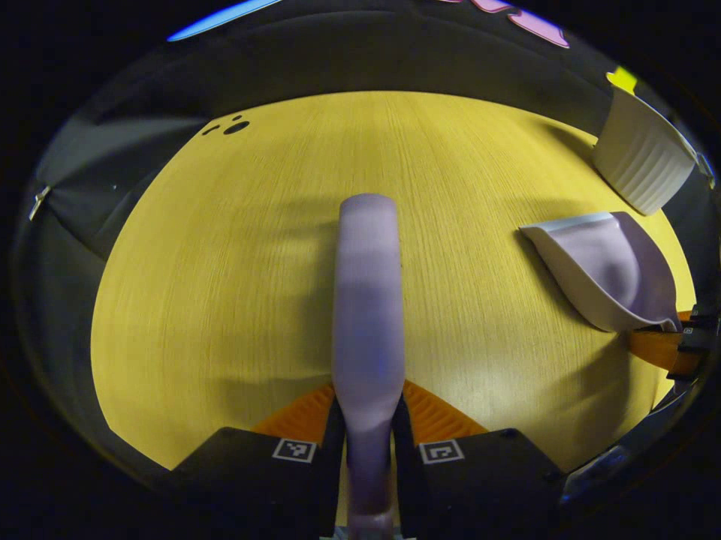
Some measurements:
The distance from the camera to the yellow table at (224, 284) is 18.5 cm.
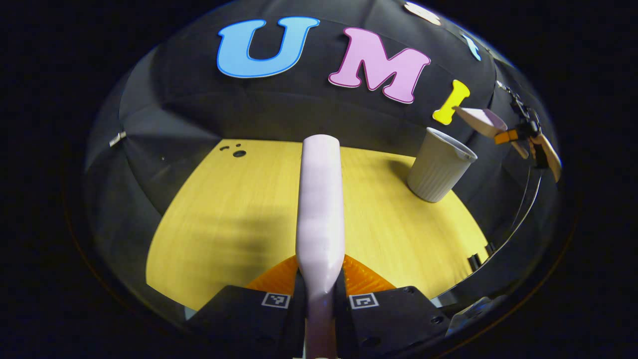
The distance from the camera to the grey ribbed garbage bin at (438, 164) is 40.2 cm.
